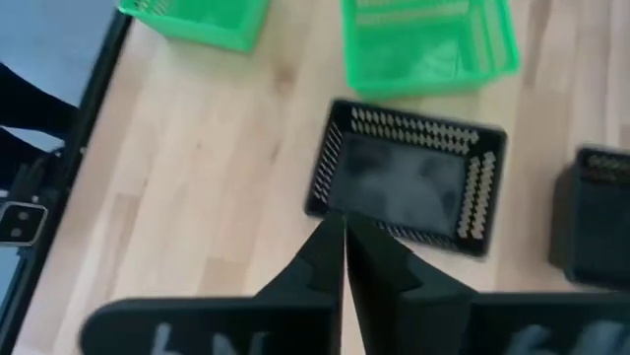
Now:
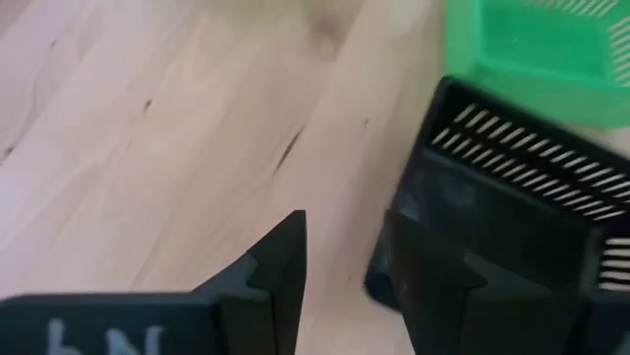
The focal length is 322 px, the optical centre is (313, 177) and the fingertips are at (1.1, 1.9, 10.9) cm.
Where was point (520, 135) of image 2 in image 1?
[390, 118]
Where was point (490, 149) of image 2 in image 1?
[380, 127]
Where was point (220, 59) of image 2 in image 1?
[229, 109]
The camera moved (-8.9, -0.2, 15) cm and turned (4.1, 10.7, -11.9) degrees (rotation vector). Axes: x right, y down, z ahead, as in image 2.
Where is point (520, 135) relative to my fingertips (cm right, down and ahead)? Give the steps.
Match in image 1: (390, 118)
Lens distortion: small
With the camera's turn undone = (390, 118) rotated by (-4.1, -10.7, 11.9) degrees = (336, 153)
Parallax in x = 336 - 520 = -184 px
Pixels from centre = 336 - 313 = 23 px
Depth = (focal length * move right - pixels from centre * move ahead) / parallax = (322 * (-8.9) - 23 * 15) / (-184) = (-2865.8 - 345) / (-184) = -3210.8 / (-184) = 17.4 cm
Right of the camera ~ 11.3 cm
Down from the camera ~ -2.3 cm
Offset = (right, down, depth) - fingertips = (11.3, -2.3, 17.4) - (1.1, 1.9, 10.9) = (10.2, -4.2, 6.5) cm
Would closing now pinch that exact spot? no
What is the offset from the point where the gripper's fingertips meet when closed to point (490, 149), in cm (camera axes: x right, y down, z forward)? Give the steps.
Match in image 1: (380, 127)
Lens distortion: small
With the camera's turn undone = (380, 127) rotated by (-4.1, -10.7, 11.9) degrees = (325, 159)
Parallax in x = 325 - 490 = -165 px
Pixels from centre = 325 - 313 = 12 px
Depth = (focal length * move right - pixels from centre * move ahead) / parallax = (322 * (-8.9) - 12 * 15) / (-165) = (-2865.8 - 180) / (-165) = -3045.8 / (-165) = 18.5 cm
Right of the camera = (x - centre x) * depth / focal length = (490 - 313) * 18.5 / 322 = 10.2 cm
Down from the camera = (y - centre y) * depth / focal length = (149 - 177) * 18.5 / 322 = -1.6 cm
Offset = (right, down, depth) - fingertips = (10.2, -1.6, 18.5) - (1.1, 1.9, 10.9) = (9.1, -3.5, 7.6) cm
Would closing now pinch that exact spot? no
